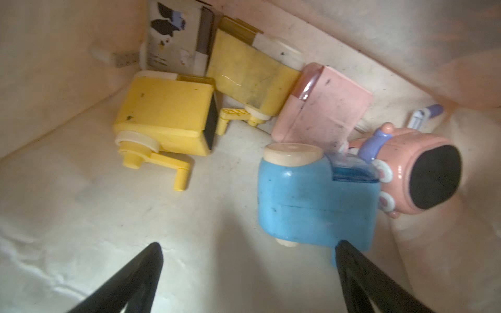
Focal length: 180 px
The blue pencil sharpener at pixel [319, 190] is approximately 3.3 inches in width.
